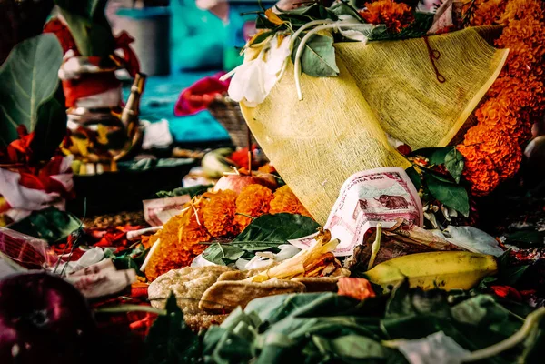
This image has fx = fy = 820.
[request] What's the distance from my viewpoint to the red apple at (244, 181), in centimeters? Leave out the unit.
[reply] 80.3
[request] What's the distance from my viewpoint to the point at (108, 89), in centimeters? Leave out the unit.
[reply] 101.7
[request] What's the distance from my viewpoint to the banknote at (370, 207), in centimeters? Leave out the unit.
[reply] 66.2
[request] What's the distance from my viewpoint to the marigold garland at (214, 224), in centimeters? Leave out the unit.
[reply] 72.7
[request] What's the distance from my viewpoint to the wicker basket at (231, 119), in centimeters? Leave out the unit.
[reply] 126.2
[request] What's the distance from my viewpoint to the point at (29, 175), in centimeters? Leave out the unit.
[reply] 88.2
